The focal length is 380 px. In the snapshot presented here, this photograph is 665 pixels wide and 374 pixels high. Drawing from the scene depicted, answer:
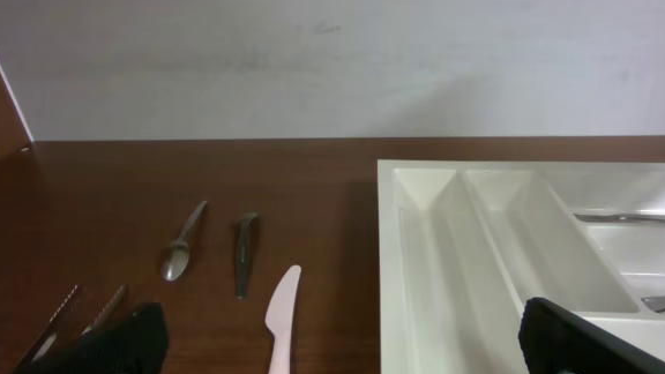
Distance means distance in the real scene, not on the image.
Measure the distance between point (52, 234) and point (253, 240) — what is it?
22.5cm

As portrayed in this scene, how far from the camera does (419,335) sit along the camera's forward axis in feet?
0.952

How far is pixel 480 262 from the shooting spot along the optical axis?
32.4 cm

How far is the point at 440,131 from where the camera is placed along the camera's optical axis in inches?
23.82

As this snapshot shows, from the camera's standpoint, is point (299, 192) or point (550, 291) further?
point (299, 192)

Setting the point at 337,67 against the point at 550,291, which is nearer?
the point at 550,291

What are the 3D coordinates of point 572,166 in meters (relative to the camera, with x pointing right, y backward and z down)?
(0.264, -0.400, -0.022)

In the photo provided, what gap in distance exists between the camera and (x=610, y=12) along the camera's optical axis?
51.0cm

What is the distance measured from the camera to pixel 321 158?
55.3 centimetres

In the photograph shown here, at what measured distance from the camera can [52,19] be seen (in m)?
0.553

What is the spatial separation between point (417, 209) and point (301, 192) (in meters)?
0.144

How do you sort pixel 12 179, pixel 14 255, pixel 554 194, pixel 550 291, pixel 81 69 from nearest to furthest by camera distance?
pixel 550 291
pixel 554 194
pixel 14 255
pixel 12 179
pixel 81 69

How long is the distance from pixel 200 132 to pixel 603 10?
630mm

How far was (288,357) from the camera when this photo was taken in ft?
0.894

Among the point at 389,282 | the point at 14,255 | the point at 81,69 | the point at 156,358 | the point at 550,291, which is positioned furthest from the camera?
the point at 81,69

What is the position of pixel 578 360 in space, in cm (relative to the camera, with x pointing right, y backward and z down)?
(4.9, -7.1, 3.4)

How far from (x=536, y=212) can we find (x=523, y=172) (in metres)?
0.046

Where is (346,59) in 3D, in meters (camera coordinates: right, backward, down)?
(0.022, -0.557, -0.190)

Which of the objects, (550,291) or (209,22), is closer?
(550,291)

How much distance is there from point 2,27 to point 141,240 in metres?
0.433

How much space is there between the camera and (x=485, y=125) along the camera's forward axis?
59.7 cm

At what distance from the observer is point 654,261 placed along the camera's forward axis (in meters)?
0.328

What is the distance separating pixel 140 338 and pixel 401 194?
0.355 m
